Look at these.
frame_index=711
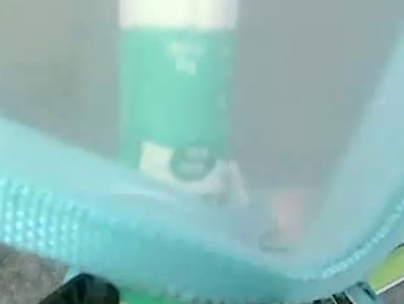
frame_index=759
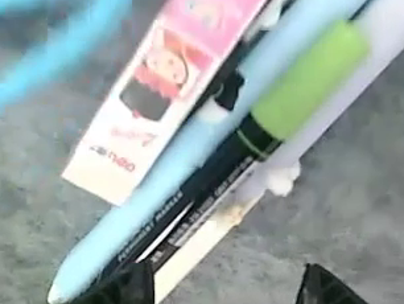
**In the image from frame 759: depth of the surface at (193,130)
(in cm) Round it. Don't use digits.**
thirteen centimetres

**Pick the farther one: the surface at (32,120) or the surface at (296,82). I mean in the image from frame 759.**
the surface at (32,120)

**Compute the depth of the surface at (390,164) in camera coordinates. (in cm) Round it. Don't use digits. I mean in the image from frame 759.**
fourteen centimetres

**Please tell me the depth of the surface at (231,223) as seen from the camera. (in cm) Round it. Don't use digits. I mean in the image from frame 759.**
fourteen centimetres

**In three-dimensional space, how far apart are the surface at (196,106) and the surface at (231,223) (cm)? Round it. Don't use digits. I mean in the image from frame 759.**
three centimetres

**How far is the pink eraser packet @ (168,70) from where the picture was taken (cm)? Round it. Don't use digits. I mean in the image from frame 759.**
twelve centimetres

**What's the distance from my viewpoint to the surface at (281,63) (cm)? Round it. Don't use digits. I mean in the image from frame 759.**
twelve centimetres

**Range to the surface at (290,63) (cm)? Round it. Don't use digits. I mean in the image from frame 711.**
seventeen centimetres

